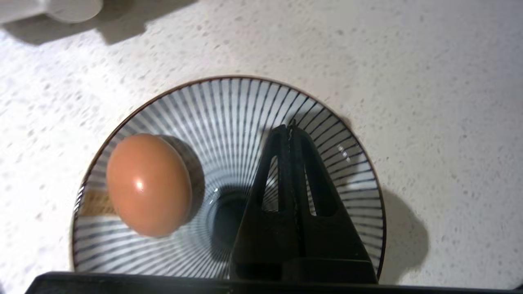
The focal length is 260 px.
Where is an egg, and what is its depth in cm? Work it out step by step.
Pixel: (149, 184)
Endpoints: (149, 134), (149, 236)
Size in the image = 236 − 134 = 102 px
Physical size ≈ 5.4 cm
Distance from the camera = focal length × physical size ÷ size in the image = 260 × 5.4 ÷ 102 = 13.8 cm
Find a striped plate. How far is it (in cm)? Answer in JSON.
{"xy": [347, 134], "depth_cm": 17.5}
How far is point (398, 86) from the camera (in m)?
0.217
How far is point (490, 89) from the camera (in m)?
0.232
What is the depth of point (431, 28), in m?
0.231
